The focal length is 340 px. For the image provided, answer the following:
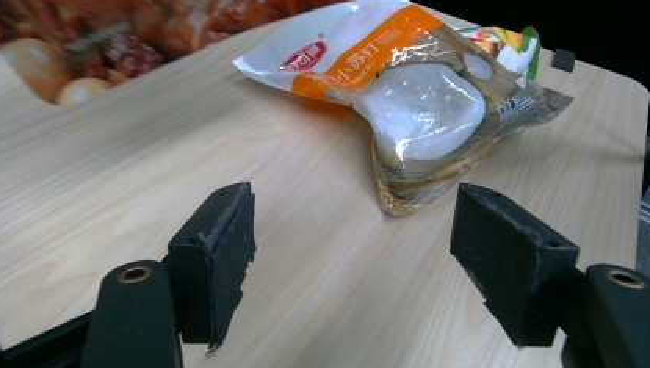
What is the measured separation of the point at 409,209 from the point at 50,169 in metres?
0.23

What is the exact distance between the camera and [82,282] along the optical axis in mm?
169

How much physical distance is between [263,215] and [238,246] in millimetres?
120

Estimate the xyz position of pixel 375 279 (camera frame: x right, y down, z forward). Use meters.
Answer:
(0.027, 0.052, 0.184)

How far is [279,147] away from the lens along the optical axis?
0.24 metres

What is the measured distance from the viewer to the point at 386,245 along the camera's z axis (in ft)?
0.65

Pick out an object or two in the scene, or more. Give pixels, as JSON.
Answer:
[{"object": "clear snack bag", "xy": [415, 97]}]

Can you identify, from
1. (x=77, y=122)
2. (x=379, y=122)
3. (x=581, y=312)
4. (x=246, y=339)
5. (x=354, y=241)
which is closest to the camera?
(x=581, y=312)

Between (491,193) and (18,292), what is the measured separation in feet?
0.70

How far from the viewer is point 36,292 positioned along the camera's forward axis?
0.538 ft

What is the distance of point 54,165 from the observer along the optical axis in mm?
216

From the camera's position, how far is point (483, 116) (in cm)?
22.0

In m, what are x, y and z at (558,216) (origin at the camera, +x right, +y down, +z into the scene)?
(0.154, 0.022, 0.223)

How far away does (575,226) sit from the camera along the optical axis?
0.22 meters

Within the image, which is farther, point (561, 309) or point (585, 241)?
point (585, 241)

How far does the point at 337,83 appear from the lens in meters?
0.26

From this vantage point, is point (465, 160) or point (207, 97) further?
point (207, 97)

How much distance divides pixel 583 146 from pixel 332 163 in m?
0.21
